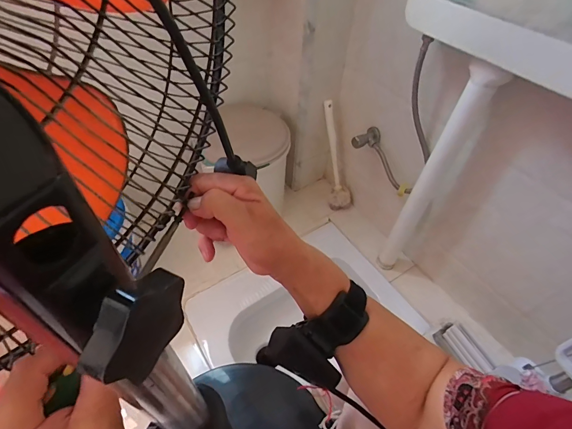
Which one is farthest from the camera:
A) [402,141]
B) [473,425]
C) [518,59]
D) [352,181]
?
[352,181]

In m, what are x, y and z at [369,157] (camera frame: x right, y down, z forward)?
(0.257, -0.175, 1.002)

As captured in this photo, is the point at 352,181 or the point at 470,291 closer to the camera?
the point at 470,291

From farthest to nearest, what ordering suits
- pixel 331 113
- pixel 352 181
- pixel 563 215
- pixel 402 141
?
pixel 352 181 → pixel 331 113 → pixel 402 141 → pixel 563 215

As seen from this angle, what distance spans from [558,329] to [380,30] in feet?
2.567

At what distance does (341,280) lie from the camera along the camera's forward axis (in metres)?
0.301

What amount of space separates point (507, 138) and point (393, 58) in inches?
11.85

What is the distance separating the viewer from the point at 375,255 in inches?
39.66

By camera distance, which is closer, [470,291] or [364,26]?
[364,26]

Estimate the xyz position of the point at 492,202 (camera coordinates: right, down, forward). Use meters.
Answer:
(0.463, -0.026, 0.732)

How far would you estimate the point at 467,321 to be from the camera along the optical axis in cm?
89.2

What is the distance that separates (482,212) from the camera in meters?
0.764

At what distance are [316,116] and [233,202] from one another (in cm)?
78.3

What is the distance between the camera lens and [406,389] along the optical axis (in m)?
0.279

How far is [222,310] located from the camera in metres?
0.888

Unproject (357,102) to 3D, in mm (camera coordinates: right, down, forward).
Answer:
(200, -315, 918)

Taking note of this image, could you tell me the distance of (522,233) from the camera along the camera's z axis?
0.717 metres

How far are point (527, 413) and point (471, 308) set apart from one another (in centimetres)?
76.9

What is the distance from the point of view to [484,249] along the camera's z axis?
0.808m

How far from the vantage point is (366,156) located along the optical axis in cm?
100.8

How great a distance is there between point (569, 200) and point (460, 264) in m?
0.327

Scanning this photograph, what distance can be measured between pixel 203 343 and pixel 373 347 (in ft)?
2.198

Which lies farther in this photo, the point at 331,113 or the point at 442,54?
the point at 331,113
